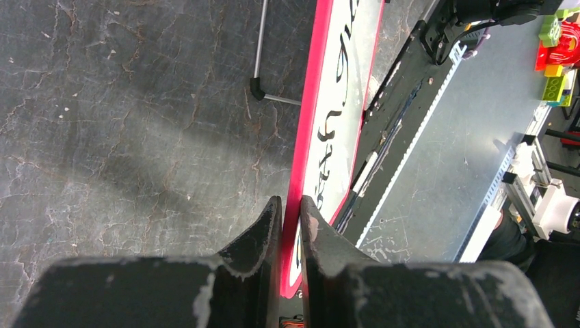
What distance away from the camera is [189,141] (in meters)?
0.303

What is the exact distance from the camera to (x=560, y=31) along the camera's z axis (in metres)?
0.681

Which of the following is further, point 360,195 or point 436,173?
point 436,173

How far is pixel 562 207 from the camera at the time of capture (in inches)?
34.80

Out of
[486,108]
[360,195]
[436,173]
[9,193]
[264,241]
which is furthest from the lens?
[486,108]

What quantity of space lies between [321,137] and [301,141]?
0.97 inches

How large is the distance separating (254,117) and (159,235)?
16.2cm

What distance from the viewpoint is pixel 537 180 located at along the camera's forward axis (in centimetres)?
85.4

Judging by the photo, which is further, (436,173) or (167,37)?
(436,173)

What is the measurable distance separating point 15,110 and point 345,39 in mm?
252

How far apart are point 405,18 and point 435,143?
0.757 feet

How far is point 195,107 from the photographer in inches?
11.75

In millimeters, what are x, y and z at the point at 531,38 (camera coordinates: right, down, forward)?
(534, -285, 660)

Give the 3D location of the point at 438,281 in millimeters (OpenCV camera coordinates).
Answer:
(16, 13, 32)

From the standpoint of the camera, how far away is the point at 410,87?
0.469 metres

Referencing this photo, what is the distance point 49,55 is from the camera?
0.751 feet

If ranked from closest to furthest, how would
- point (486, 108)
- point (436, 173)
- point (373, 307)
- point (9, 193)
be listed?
point (373, 307) < point (9, 193) < point (436, 173) < point (486, 108)

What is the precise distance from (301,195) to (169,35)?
0.225 m

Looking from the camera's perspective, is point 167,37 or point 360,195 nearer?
point 167,37

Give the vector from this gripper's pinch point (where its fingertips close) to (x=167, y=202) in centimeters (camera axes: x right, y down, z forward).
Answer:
(-12.9, 2.0, 15.6)

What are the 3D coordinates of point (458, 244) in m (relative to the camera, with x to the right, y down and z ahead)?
(0.386, 0.189, 0.691)

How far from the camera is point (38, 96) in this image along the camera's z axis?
0.758 ft

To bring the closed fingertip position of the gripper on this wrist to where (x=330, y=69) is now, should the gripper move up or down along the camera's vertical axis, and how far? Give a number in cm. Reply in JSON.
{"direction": "up", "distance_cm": 6.5}

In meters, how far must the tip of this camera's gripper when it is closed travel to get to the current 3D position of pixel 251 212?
0.223

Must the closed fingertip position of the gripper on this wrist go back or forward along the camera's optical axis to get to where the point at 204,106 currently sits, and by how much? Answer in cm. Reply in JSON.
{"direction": "forward", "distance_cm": 15.4}

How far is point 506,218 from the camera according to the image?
0.873m

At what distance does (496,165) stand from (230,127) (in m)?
0.675
